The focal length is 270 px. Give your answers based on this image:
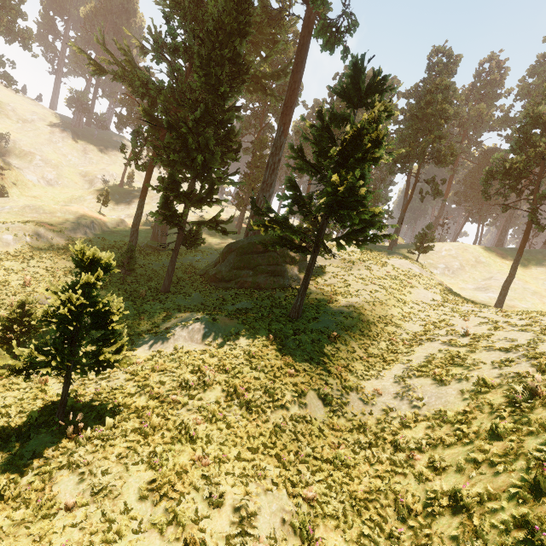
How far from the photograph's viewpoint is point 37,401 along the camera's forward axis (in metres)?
10.7

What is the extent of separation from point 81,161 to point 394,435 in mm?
78230

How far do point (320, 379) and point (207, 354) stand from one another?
5.84m

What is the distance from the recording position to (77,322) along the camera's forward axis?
26.8ft

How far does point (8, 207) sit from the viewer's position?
3148 centimetres

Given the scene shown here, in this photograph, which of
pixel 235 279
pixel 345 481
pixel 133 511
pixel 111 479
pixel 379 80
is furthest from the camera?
pixel 235 279

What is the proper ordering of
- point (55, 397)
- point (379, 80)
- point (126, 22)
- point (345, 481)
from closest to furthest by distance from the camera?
point (345, 481), point (55, 397), point (379, 80), point (126, 22)

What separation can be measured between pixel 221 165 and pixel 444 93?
1326 inches

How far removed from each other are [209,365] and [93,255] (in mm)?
7033

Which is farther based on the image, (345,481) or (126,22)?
(126,22)

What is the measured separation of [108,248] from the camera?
3164 centimetres

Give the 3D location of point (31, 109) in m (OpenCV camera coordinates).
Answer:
(-60.41, -40.81, 68.19)

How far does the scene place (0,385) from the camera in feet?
41.6

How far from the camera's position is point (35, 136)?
59688 millimetres

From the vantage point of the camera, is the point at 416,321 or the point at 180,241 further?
the point at 180,241

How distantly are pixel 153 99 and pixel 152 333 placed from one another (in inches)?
961

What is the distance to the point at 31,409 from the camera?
10117 millimetres

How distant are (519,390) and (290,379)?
827 cm

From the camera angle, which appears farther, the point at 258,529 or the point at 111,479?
the point at 111,479

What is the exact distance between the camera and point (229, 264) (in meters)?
26.0

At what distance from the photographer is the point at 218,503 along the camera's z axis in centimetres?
687

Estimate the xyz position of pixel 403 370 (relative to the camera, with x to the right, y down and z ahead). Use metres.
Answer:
(6.56, 4.92, 13.76)

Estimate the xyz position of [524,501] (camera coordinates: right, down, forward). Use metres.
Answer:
(5.77, 5.24, 6.27)
